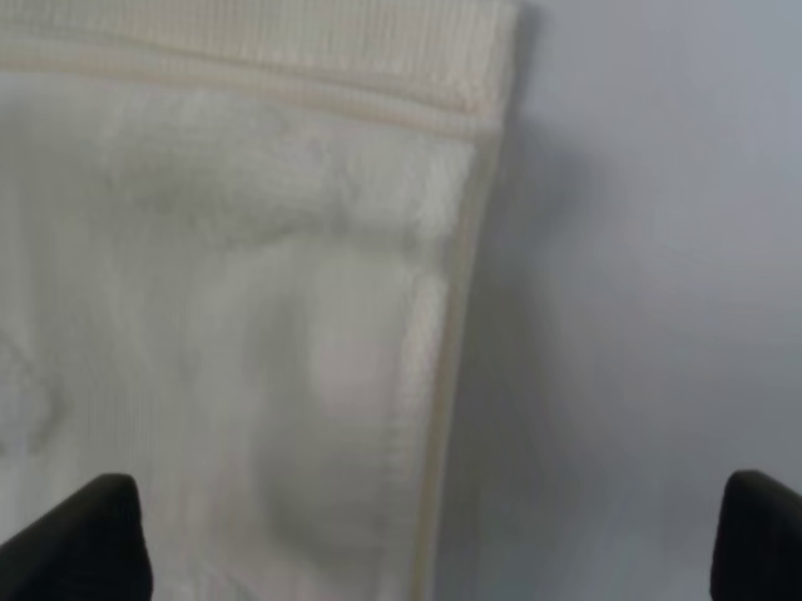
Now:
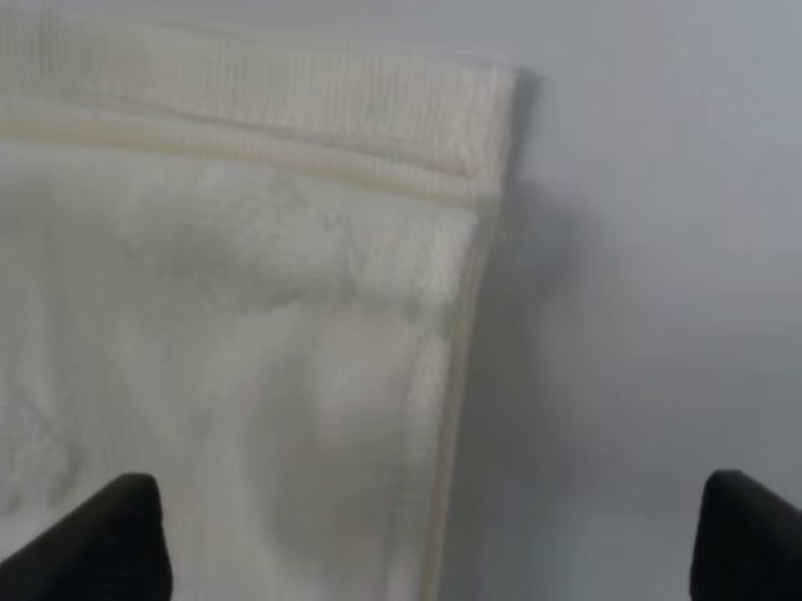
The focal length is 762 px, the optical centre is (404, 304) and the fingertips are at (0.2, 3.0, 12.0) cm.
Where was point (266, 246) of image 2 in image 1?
[253, 176]
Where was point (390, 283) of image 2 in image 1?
[384, 216]
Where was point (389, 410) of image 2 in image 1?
[383, 355]
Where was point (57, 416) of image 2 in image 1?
[37, 357]
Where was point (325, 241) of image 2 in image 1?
[315, 172]
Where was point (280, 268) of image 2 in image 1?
[268, 200]
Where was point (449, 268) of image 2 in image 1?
[446, 200]
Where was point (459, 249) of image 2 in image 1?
[457, 181]
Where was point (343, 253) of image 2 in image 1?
[335, 185]
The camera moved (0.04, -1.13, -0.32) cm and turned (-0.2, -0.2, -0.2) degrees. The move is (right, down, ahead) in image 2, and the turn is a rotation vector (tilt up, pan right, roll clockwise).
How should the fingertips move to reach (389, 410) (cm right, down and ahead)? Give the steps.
Match in image 1: (383, 355)
Lens distortion: small
Corrected for the turn = (383, 355) rotated by (0.2, 0.2, 0.2) degrees = (385, 352)
Shift in y = 352 − 410 = -58 px
Pixels from centre = 352 − 304 = 48 px
Depth = (focal length × move down − pixels from centre × move ahead) / shift = (762 × (-1.13) − 48 × (-0.32)) / (-58) = (-861.06 − (-15.36)) / (-58) = -845.7 / (-58) = 14.6 cm
Right of the camera = (x − centre x) × depth / focal length = (389 − 404) × 14.6 / 762 = -0.3 cm
Down from the camera = (y − centre y) × depth / focal length = (410 − 304) × 14.6 / 762 = 2.0 cm
From the fingertips = (right, down, depth) − fingertips = (-0.3, 2.0, 14.6) − (0.2, 3.0, 12.0) = (-0.5, -1.0, 2.6) cm
Between the fingers? no
